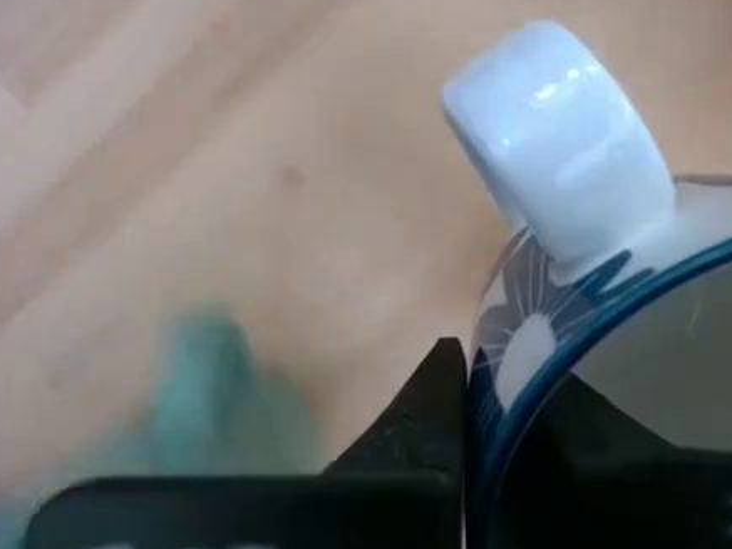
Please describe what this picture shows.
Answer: A white mug with a blue rim and a floral pattern is seen from above beside the dark fingers of a gripper, with a blurry green object on a light wooden surface in the background.
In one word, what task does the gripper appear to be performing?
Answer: Grasping
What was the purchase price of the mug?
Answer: The photo cannot show what the mug cost.
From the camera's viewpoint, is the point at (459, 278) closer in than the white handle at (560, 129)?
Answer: Nope.
